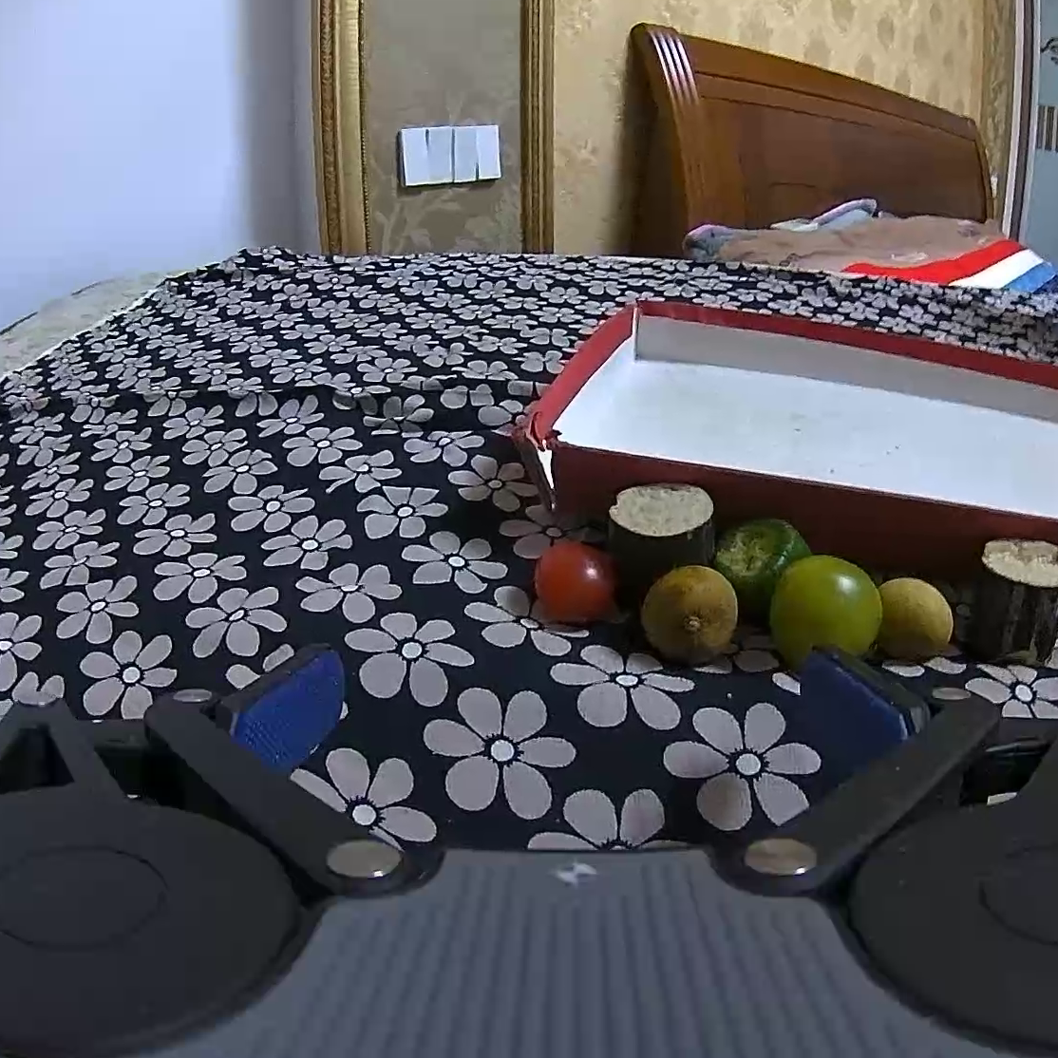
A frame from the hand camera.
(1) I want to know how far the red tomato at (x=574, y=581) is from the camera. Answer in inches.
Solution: 8.6 in, roughly.
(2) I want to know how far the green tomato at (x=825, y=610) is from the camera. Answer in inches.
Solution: 7.5 in, roughly.
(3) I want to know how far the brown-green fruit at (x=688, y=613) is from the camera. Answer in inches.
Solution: 7.8 in, roughly.
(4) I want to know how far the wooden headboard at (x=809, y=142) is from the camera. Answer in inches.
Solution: 58.4 in, roughly.
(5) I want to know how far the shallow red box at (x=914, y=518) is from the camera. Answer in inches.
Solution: 8.7 in, roughly.
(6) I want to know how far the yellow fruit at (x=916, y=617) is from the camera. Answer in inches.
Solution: 7.8 in, roughly.
